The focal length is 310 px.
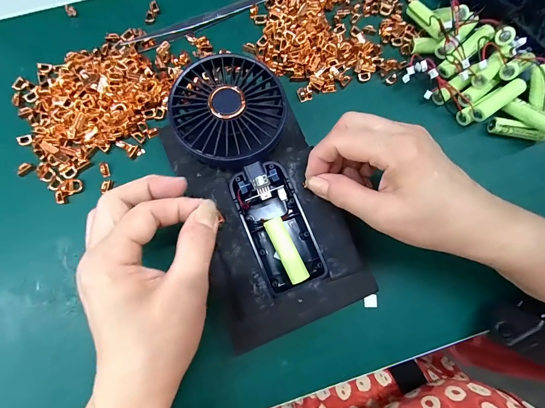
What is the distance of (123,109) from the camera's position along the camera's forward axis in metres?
0.274

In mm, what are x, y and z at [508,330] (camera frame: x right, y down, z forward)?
(174, 94, 231)

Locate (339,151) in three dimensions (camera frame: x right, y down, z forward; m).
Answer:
(0.045, -0.036, 0.210)

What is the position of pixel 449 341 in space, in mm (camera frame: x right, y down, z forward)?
(147, 114, 261)

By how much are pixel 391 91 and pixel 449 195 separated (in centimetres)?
15.0

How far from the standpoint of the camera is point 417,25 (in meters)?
0.308

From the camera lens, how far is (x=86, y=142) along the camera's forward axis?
26.9 cm

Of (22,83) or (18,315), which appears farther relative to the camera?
(22,83)

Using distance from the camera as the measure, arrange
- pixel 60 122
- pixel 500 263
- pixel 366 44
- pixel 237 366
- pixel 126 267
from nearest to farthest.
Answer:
pixel 126 267
pixel 500 263
pixel 237 366
pixel 60 122
pixel 366 44

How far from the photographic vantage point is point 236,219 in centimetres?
23.5

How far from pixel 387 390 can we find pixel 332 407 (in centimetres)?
5.1

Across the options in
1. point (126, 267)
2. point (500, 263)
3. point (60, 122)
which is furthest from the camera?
point (60, 122)

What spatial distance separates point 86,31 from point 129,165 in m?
0.157

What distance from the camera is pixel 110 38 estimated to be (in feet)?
0.969

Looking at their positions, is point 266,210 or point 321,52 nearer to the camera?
point 266,210

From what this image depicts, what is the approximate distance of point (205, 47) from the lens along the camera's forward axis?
0.299m

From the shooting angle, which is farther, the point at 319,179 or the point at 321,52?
the point at 321,52

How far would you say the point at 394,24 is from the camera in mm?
313

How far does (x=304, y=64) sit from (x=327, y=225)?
0.159m

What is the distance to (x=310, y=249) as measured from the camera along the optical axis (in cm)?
23.7

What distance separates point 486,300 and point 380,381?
116 millimetres

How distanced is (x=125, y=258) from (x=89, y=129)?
15.5 centimetres

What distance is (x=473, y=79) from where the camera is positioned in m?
0.280
